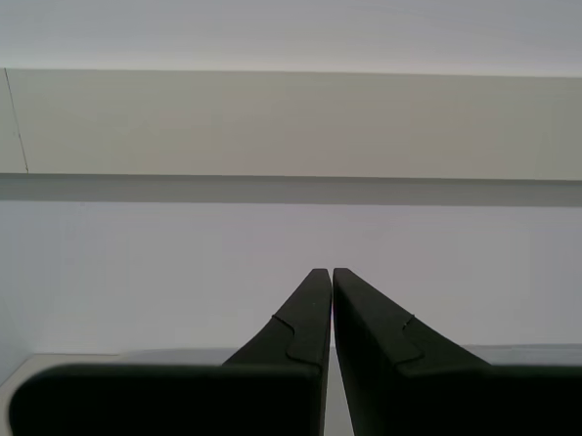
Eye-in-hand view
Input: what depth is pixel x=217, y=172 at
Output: That's 17.8in.
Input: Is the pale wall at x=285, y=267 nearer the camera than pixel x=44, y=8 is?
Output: no
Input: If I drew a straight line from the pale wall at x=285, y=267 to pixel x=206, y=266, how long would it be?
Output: My estimate is 4.3in.
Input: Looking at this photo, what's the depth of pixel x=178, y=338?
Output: Close to 22.7in.
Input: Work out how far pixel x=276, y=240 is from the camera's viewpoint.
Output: Around 20.9in.
